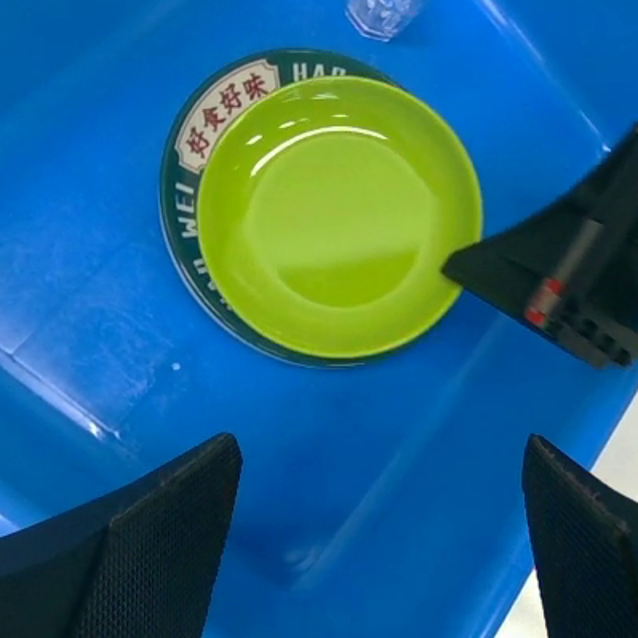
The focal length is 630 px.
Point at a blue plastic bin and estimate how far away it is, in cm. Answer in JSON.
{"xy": [59, 362], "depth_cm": 34.6}
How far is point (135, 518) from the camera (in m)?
0.094
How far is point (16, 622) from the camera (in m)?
0.066
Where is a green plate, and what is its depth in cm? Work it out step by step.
Position in the image: (341, 194)
Edges: (289, 350), (385, 83)
Span in pixels = sqrt((385 - 289)**2 + (350 - 83)**2) = 284 px
Actual span ~ 17.8 cm
Depth = focal length * actual span / span in pixels = 630 * 17.8 / 284 = 39.5 cm
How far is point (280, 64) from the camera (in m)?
0.380
